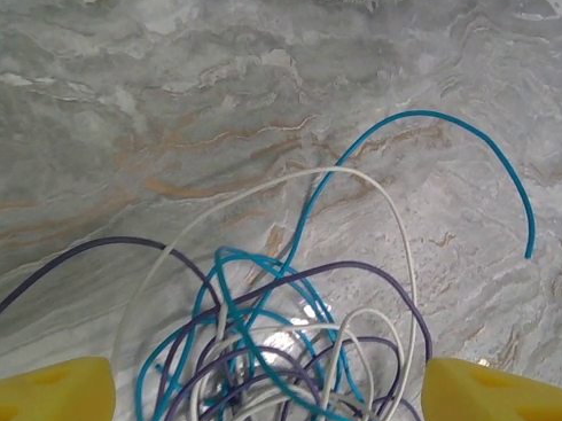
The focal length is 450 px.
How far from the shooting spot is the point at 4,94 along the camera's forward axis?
0.416 feet

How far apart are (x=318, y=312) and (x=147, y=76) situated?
0.10m

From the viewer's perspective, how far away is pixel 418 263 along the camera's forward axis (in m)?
0.20

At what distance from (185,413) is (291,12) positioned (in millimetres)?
151

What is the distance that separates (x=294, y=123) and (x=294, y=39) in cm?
3.3

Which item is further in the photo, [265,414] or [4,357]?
[265,414]

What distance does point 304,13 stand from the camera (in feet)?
0.59

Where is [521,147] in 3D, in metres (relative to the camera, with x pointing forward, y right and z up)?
(0.237, 0.124, 0.033)

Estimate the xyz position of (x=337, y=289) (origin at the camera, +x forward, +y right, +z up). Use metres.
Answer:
(0.178, 0.022, -0.031)

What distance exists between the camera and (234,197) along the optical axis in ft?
0.52

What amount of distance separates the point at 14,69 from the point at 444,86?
17.7 cm

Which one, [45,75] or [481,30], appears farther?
[481,30]

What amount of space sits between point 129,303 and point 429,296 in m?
0.13

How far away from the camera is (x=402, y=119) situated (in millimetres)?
199

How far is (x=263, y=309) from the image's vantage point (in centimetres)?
16.2

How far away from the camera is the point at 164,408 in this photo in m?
0.14

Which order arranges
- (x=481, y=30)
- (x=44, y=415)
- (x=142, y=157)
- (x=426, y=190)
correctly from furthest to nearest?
(x=481, y=30), (x=426, y=190), (x=142, y=157), (x=44, y=415)

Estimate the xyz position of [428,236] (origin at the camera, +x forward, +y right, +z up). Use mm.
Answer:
(202, 65, -12)

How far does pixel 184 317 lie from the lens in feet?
0.48

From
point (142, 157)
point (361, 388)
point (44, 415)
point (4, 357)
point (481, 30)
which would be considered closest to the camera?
point (44, 415)

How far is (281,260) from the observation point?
6.56 inches

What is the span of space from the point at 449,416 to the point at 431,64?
0.17 m

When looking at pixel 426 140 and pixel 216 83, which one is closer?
pixel 216 83
